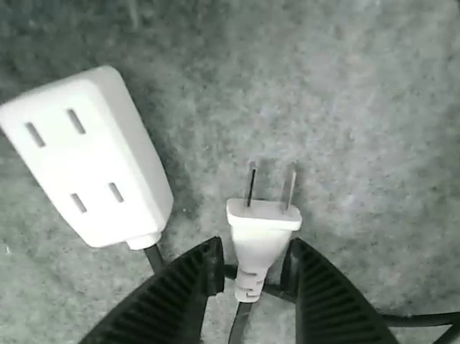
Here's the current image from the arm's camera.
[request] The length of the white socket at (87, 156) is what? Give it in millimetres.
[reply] 49 mm
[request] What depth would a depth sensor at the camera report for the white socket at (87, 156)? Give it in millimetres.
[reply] 98 mm
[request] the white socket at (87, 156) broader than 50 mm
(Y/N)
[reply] N
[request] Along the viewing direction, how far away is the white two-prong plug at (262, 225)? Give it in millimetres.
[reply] 116 mm
